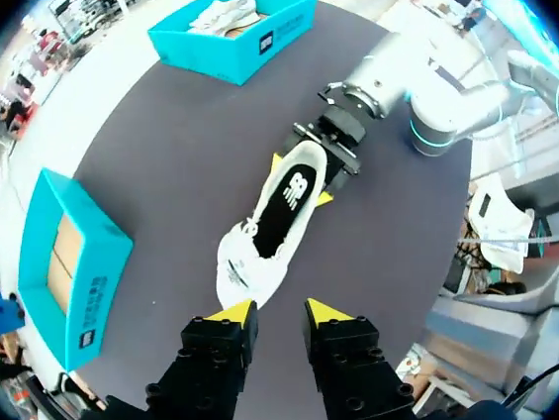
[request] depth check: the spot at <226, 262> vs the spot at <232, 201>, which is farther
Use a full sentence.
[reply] When the spot at <226, 262> and the spot at <232, 201> are compared by camera distance, the farther is the spot at <232, 201>.
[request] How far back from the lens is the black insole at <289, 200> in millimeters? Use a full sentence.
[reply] The image puts the black insole at <289, 200> at a depth of 337 mm.
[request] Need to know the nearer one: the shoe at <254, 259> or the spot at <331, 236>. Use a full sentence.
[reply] Of the shoe at <254, 259> and the spot at <331, 236>, the lower depth value goes to the shoe at <254, 259>.
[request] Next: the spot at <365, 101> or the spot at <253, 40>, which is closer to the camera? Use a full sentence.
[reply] Looking at the spot at <365, 101> and the spot at <253, 40>, the camera sits closer to the spot at <365, 101>.
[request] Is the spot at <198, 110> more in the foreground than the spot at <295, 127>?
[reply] No
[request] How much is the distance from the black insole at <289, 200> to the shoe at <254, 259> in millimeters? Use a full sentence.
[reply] The distance of the black insole at <289, 200> from the shoe at <254, 259> is about 107 mm.
